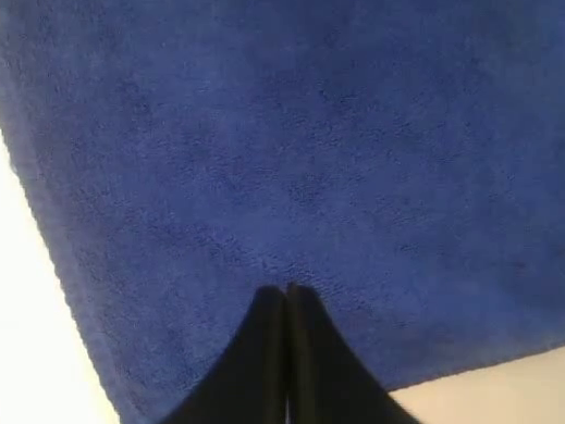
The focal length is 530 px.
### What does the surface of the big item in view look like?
It has a fuzzy, slightly nubby texture with no printed pattern.

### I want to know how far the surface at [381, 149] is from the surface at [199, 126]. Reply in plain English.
Around 5.8 cm, point to point.

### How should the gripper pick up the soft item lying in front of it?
Pinch an edge or corner, then lift.

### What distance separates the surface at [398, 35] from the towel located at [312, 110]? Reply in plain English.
Just about 3.5 cm.

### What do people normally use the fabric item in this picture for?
It is normally used for drying or wiping things.

